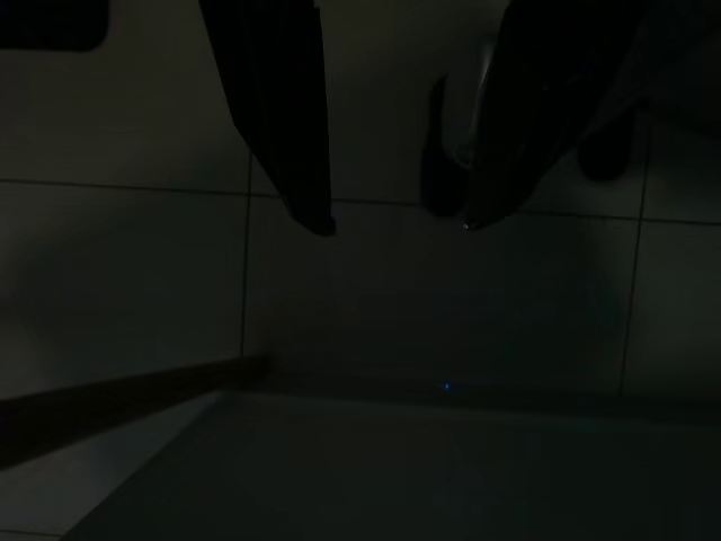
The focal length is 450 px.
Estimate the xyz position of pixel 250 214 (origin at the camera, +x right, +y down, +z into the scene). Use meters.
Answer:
(-0.169, -0.098, 0.687)

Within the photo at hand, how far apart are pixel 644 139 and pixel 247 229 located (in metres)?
0.595

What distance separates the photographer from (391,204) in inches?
26.34

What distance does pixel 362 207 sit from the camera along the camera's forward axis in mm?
673

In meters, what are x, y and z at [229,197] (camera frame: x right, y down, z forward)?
(-0.202, -0.124, 0.686)

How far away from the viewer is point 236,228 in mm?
689

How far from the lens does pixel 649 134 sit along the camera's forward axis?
0.629m

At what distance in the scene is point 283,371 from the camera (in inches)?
27.82

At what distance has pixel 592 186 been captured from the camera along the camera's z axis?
0.645 m

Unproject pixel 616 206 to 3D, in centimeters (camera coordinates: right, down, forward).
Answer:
(37.3, -10.4, 64.6)

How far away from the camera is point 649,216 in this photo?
64.4 centimetres

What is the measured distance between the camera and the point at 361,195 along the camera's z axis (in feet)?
2.203

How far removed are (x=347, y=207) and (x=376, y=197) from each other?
1.83 inches

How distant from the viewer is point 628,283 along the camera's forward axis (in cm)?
65.6
